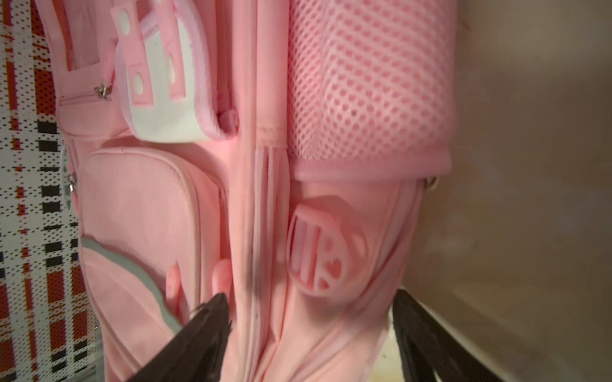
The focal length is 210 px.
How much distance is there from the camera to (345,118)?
0.241 feet

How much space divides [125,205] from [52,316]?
0.558 meters

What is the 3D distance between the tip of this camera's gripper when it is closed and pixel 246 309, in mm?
30

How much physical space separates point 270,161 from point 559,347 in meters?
0.123

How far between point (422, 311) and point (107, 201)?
0.249m

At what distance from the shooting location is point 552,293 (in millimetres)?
76

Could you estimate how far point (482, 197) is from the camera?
0.086m

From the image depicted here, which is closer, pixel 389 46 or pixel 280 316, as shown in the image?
pixel 389 46

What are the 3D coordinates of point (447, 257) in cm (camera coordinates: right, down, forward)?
(6.2, 2.8, 9.3)

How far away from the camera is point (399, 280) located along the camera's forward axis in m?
0.088

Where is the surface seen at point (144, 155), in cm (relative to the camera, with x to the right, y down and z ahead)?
(-10.6, -2.1, 14.1)

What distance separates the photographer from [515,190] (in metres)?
0.080

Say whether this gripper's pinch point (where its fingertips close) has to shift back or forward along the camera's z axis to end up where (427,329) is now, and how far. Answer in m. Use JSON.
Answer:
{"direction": "back", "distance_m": 0.020}

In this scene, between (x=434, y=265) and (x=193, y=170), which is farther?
(x=193, y=170)

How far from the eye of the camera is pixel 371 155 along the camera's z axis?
0.075 meters

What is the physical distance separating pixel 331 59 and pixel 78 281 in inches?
28.08

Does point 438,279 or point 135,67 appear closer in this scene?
point 438,279

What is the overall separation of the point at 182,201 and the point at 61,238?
0.576 m

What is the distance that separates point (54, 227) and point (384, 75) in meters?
0.681

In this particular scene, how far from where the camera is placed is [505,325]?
8.3 centimetres

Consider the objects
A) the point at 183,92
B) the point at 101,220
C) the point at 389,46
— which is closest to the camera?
the point at 389,46

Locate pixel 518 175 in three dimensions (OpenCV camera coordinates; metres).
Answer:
(0.079, -0.005, 0.079)

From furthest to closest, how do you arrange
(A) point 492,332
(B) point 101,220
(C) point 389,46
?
(B) point 101,220 > (A) point 492,332 > (C) point 389,46

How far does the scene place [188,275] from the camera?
12.2cm

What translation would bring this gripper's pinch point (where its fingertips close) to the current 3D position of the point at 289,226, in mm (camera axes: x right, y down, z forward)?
(-7, -35, 1)

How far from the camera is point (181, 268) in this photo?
0.430ft

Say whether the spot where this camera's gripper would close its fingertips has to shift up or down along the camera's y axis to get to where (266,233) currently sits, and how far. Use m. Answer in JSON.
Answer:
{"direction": "up", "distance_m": 0.033}
